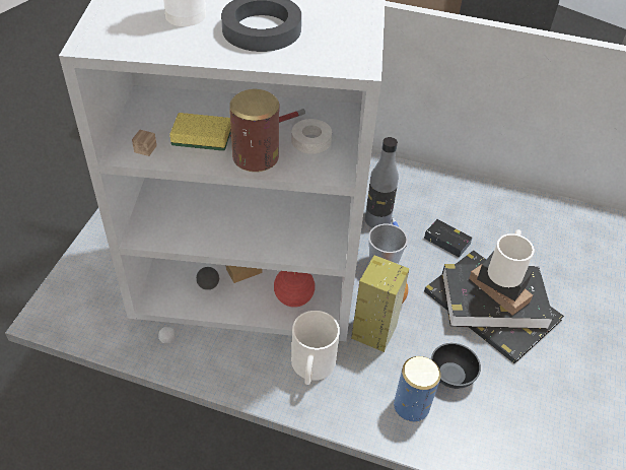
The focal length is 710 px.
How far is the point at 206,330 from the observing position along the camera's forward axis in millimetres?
1400

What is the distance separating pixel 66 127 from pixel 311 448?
1649 mm

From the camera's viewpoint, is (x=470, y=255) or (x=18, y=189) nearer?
(x=470, y=255)

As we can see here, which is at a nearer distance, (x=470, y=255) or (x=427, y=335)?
(x=427, y=335)

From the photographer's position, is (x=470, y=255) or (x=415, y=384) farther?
(x=470, y=255)

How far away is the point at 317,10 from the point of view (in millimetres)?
1057

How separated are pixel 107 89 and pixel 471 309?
2.611 feet

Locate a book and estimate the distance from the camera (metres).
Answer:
[488, 311], 1.401 metres

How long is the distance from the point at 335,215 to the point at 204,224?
24.4 centimetres

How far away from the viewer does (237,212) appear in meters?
1.32

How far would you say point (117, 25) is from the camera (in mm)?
1011

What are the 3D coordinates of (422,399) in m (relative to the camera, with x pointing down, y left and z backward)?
(0.282, -0.188, -1.224)

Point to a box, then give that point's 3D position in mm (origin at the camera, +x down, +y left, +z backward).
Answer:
(447, 238), at (7, -295, -1562)

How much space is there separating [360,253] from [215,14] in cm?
67.8

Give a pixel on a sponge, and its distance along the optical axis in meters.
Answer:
(201, 131), 1.129 meters

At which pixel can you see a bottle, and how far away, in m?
[383,186], 1.506 m

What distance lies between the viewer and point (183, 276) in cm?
146.6

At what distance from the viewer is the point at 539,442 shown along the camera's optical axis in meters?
1.27

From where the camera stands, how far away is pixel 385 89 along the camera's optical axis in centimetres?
165.0

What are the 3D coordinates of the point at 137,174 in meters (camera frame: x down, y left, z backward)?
(-0.097, 0.278, -1.110)

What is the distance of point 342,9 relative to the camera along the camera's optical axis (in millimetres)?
1061
